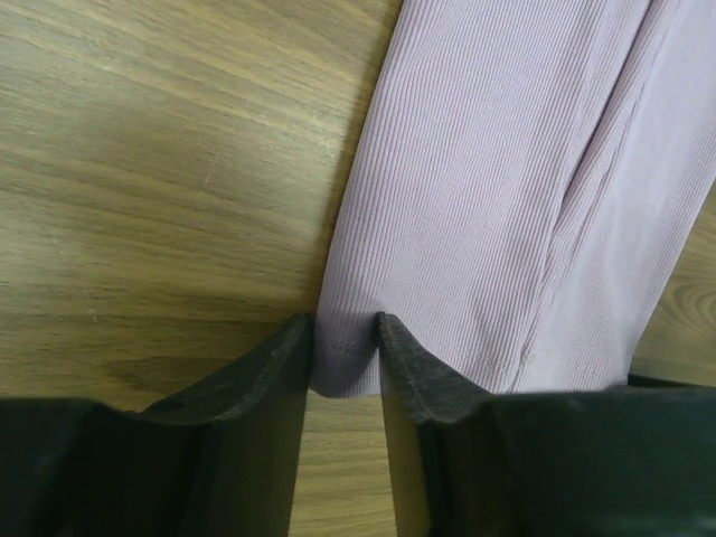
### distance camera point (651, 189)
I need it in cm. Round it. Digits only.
21

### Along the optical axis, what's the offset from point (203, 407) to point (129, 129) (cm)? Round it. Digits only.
4

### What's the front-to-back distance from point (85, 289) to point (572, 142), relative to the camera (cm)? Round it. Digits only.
6

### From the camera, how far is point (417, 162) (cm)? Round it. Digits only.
15

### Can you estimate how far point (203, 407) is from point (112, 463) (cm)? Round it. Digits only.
4

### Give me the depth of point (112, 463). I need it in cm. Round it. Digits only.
4

